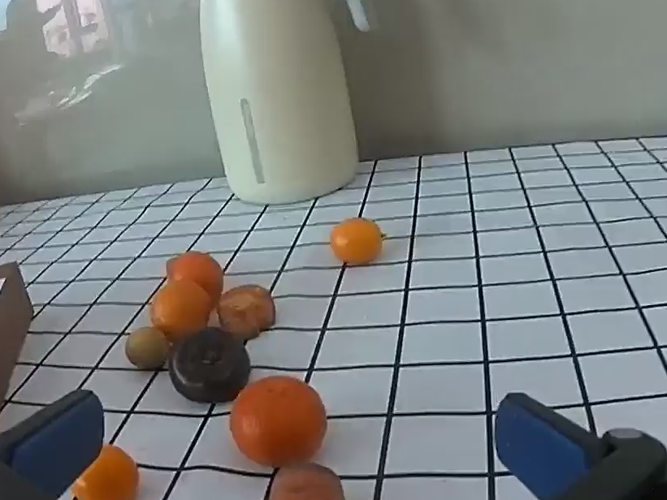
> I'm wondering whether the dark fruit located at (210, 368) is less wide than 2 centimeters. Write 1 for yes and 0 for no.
0
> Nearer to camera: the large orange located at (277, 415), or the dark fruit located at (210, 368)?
large orange
